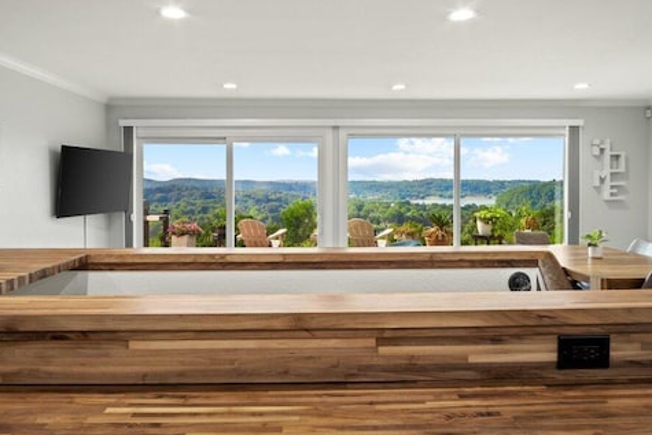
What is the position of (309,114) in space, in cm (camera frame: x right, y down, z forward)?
(-20, -126, 611)

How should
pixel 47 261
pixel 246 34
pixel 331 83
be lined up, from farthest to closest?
pixel 331 83, pixel 246 34, pixel 47 261

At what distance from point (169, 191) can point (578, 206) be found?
5125mm

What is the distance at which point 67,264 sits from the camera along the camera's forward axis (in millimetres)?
1907

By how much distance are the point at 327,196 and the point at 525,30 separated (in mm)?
3392

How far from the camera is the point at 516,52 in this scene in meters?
3.83

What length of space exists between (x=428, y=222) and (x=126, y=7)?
4.63 metres

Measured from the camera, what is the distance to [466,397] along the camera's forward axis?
3.73 feet

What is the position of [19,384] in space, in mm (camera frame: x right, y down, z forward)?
(-700, 381, 1156)

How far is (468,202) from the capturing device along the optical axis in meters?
6.45

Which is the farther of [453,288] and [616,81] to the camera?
[616,81]

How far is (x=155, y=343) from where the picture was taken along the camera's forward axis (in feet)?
3.85

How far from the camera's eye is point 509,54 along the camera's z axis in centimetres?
387

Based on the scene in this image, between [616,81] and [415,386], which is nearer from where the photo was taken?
[415,386]

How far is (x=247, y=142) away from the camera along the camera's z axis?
620 centimetres

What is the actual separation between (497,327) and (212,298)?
2.29ft

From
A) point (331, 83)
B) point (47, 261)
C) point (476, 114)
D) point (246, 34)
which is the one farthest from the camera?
point (476, 114)

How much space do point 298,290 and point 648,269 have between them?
244 cm

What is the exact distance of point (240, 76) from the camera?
464 cm

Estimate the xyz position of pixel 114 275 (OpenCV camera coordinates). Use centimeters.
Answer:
(-84, 23, 200)

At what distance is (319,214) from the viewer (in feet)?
20.6

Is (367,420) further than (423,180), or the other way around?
(423,180)

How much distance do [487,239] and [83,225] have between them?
4.83 metres
